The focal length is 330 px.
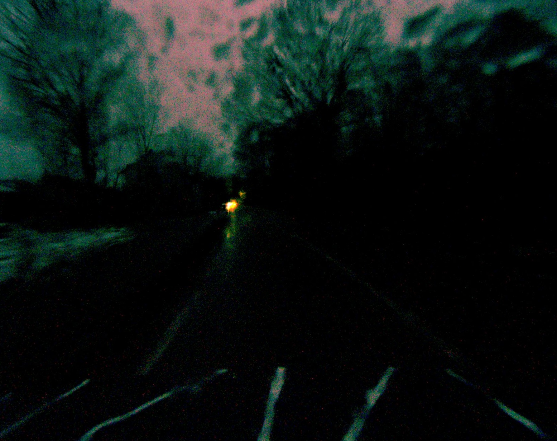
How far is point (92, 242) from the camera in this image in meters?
13.1

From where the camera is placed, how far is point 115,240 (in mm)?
14445

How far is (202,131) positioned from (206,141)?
274 cm

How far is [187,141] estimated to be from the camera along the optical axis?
43.0 metres

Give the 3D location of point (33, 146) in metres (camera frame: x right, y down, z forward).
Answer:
(-15.20, -4.38, 18.78)

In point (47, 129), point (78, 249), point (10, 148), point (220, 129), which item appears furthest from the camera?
point (220, 129)

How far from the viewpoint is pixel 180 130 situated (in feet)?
144

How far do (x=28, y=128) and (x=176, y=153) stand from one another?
26.8 m

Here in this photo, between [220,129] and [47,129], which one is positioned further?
[220,129]

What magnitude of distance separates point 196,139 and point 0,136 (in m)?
23.8

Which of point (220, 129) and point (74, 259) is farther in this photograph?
point (220, 129)

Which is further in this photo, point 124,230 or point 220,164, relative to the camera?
point 220,164

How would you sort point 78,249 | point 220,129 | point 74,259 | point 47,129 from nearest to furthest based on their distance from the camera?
point 74,259 → point 78,249 → point 47,129 → point 220,129

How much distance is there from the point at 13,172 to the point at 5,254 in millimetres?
11226

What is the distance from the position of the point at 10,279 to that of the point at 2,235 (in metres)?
14.4

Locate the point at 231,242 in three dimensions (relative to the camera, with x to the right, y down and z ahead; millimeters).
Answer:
(-2414, 866, 13437)

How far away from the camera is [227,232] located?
17.6 meters

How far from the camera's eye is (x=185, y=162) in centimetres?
4567

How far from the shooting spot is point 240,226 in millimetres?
21237

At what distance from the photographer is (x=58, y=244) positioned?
11472 mm

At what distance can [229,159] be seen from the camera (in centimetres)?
4612

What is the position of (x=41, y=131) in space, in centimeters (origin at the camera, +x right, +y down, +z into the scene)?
(-1437, -519, 1831)

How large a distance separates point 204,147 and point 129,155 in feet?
32.6
